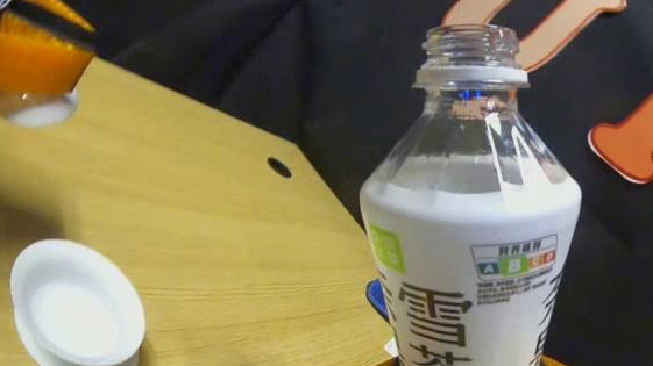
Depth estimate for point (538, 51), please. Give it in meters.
Approx. 0.495 meters
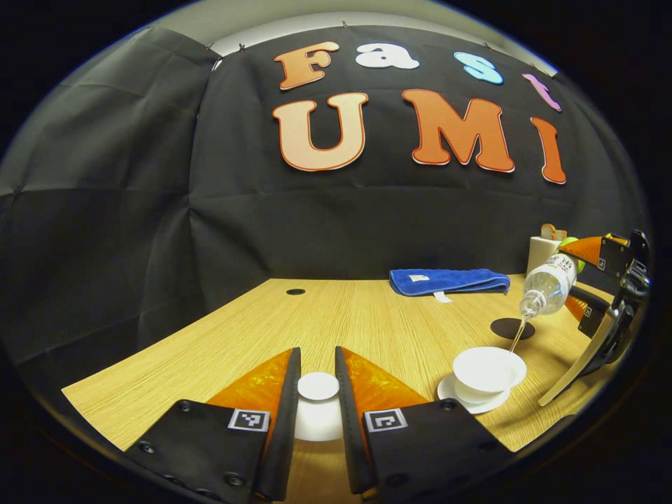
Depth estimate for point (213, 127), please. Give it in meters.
Approx. 0.597 meters
